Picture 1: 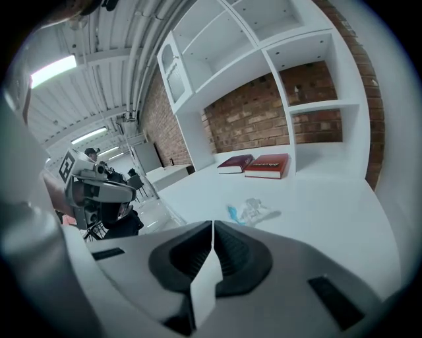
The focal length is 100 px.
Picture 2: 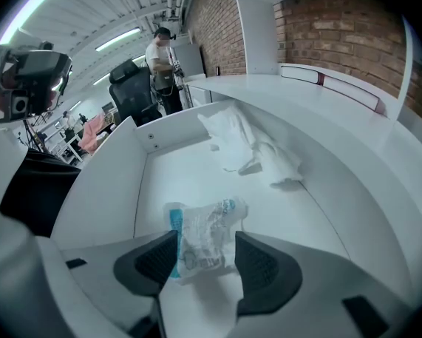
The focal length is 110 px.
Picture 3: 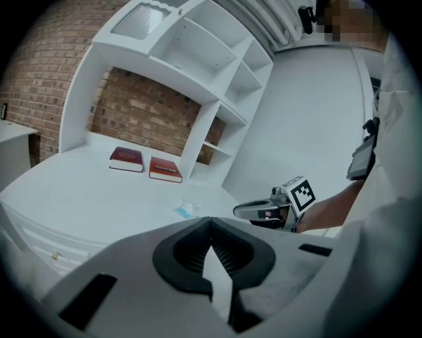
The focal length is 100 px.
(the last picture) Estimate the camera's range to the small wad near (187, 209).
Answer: about 31 cm
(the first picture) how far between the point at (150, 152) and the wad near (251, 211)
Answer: about 277 cm
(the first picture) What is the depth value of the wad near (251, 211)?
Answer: about 22 cm
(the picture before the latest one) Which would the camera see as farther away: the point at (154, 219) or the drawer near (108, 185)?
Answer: the point at (154, 219)
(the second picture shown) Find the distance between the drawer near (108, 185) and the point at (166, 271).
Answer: about 14 cm
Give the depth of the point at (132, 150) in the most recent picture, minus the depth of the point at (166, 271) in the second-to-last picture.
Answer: 44 cm
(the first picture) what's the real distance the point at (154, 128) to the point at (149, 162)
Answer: about 85 cm
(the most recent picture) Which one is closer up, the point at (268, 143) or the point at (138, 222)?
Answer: the point at (138, 222)
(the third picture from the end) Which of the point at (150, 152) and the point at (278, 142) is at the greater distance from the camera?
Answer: the point at (150, 152)
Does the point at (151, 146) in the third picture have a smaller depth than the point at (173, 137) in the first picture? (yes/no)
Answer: yes
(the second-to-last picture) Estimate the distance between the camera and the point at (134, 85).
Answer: about 83 cm
